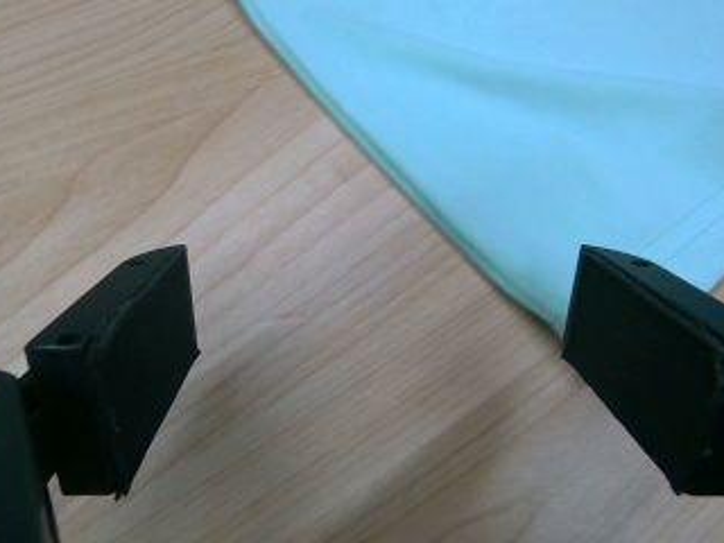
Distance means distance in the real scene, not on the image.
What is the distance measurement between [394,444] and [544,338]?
0.046 meters

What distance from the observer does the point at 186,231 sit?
0.413ft

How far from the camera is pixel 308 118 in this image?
0.486 ft

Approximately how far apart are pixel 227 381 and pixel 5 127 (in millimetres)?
100

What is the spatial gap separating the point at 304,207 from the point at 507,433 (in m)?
0.076

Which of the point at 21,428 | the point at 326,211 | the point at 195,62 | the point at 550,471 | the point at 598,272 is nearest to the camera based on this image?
the point at 21,428

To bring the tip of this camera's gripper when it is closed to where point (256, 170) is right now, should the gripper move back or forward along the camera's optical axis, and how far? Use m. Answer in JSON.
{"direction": "forward", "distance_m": 0.025}

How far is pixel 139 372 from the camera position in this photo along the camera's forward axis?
0.235 feet

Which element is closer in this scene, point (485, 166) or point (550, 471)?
point (550, 471)

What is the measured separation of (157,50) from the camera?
0.155 metres

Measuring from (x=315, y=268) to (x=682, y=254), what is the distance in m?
0.102

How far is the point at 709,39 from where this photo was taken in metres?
0.186

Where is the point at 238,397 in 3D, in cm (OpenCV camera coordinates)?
(-2.8, 2.8, 10.8)

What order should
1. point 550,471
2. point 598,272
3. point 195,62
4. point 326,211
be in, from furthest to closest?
point 195,62 → point 326,211 → point 550,471 → point 598,272

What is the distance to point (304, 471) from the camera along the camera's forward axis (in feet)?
0.337

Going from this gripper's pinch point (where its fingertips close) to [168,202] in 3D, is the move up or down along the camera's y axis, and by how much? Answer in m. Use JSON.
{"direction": "up", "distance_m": 0.021}

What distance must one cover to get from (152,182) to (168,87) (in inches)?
1.43

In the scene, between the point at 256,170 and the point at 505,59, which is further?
the point at 505,59

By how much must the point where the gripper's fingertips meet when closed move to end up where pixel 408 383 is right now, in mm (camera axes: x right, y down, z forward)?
(5, 24, 2)

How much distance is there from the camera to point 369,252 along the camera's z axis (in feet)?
0.423

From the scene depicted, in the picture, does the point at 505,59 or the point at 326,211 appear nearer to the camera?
the point at 326,211

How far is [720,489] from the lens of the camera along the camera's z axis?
6.6 cm

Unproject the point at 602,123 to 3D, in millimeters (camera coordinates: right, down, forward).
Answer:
(77, -47, 160)

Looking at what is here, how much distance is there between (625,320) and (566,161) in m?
0.085

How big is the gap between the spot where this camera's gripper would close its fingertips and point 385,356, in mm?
19

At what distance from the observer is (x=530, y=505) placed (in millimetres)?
105

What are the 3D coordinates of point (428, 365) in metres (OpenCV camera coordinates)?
(0.016, 0.022, 0.116)
